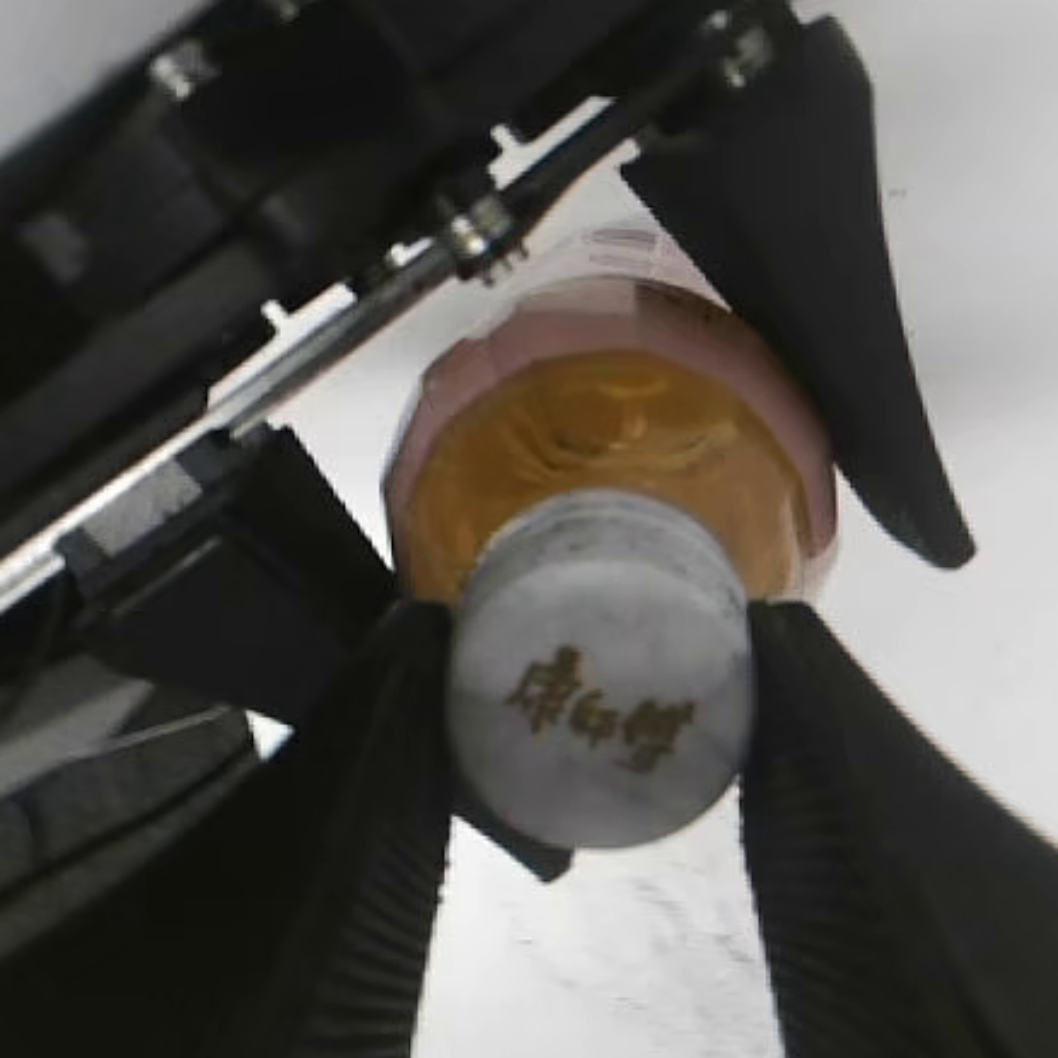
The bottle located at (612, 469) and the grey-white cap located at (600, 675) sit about 3.7 cm from each other.
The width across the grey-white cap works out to 2.8 cm.
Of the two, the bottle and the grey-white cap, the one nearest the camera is the grey-white cap.
